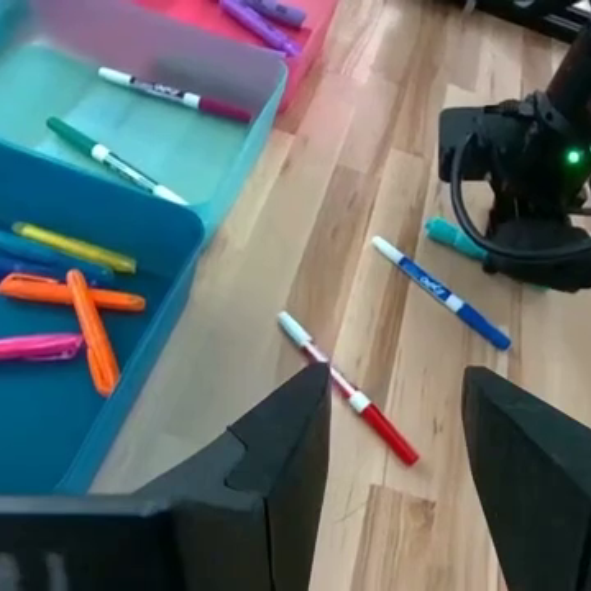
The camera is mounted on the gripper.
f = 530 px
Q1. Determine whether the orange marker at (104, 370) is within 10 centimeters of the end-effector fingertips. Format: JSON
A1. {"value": false}

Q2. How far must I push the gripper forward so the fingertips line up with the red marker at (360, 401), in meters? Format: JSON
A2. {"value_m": 0.216}

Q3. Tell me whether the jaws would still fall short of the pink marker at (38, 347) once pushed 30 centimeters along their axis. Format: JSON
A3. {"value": false}

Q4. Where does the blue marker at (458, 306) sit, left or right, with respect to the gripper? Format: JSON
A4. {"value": "right"}

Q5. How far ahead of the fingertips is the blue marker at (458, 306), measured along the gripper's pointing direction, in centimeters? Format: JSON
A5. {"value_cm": 29.3}

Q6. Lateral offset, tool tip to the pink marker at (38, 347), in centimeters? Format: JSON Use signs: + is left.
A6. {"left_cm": 20.2}

